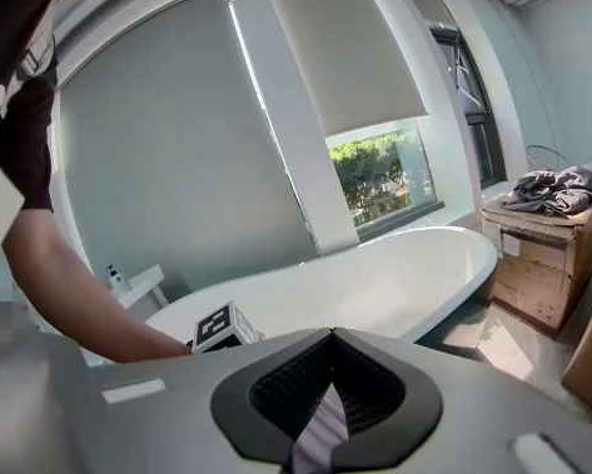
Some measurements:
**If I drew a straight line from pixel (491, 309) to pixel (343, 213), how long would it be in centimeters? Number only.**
93.1

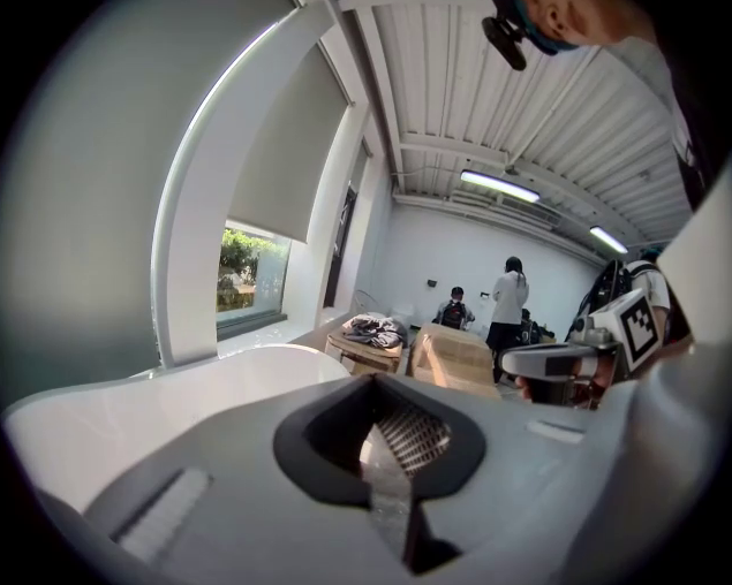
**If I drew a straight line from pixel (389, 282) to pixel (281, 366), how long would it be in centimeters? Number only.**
272.4

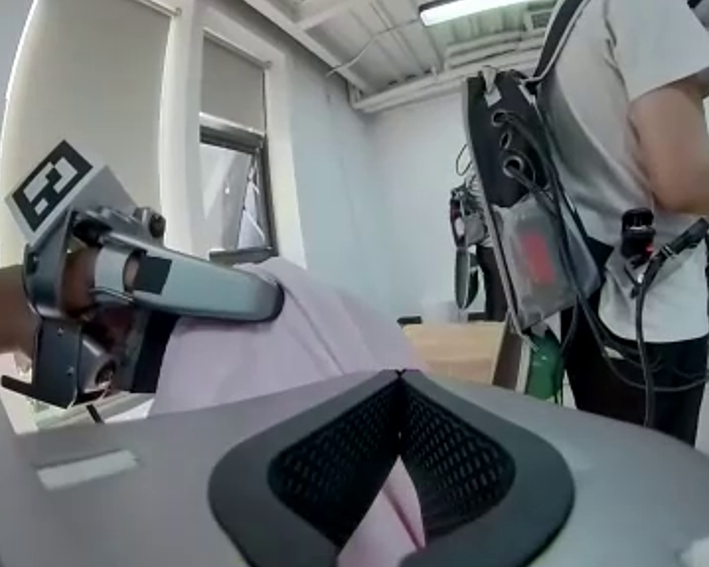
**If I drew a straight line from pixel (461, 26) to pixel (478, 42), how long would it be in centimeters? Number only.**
22.5

